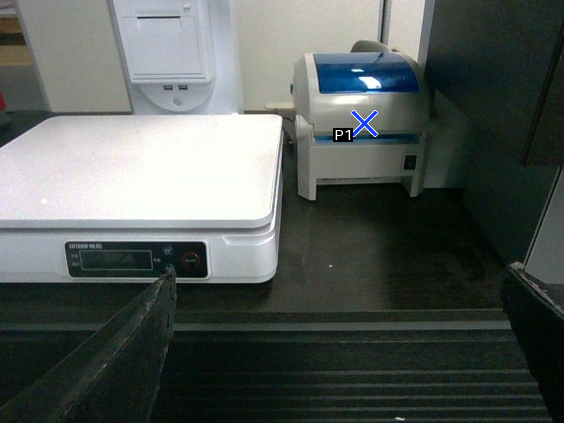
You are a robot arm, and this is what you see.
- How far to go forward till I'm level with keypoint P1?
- 40.0 centimetres
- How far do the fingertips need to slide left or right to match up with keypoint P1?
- right: 7.0 centimetres
